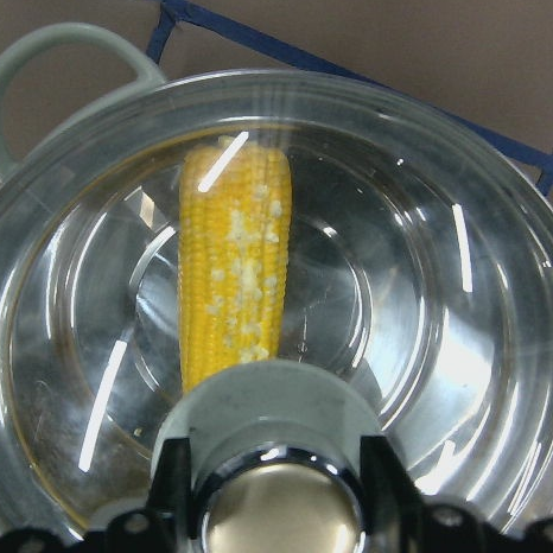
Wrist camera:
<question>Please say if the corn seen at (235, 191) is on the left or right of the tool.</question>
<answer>left</answer>
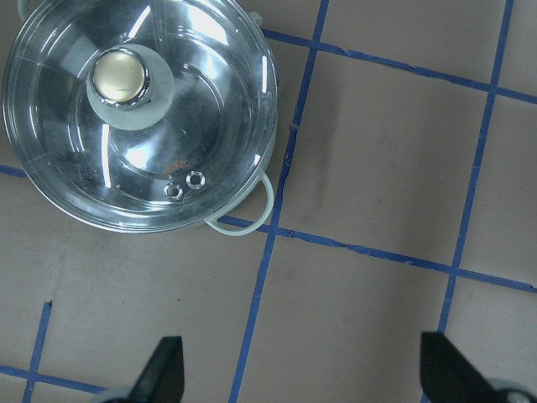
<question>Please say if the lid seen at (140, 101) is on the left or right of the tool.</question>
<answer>left</answer>
